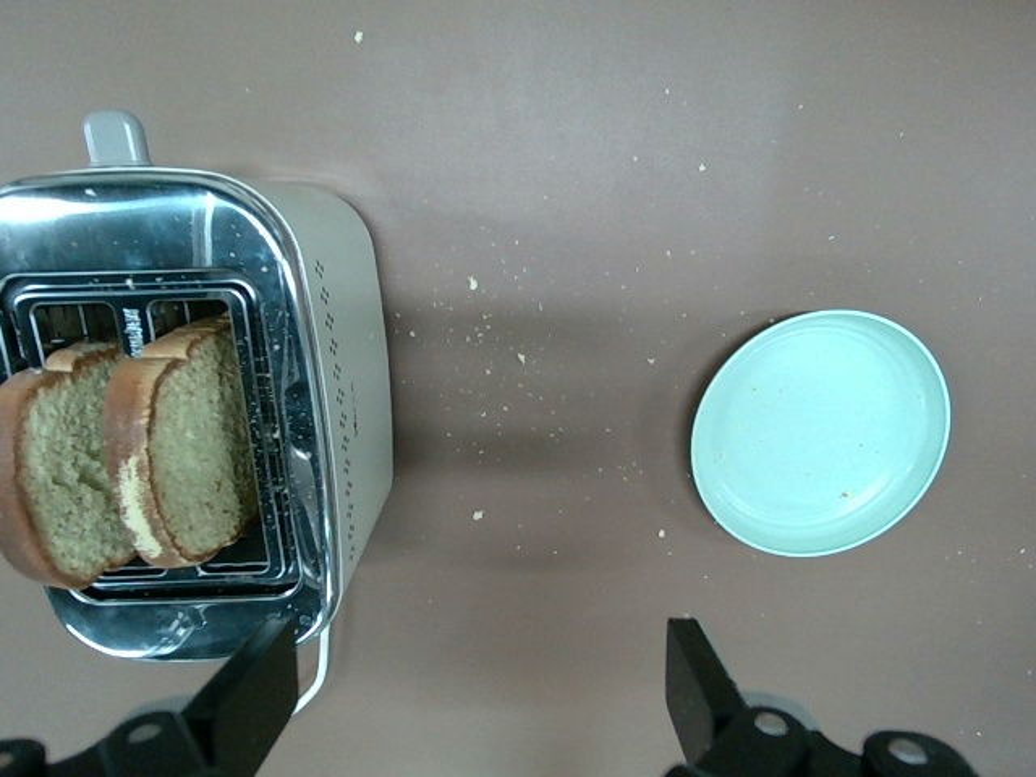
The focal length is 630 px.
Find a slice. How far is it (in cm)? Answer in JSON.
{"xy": [62, 534], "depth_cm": 26.9}
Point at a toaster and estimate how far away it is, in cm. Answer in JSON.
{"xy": [123, 250], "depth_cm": 26.9}
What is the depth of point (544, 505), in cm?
50.8
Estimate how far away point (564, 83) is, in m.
0.423
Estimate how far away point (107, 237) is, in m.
0.267
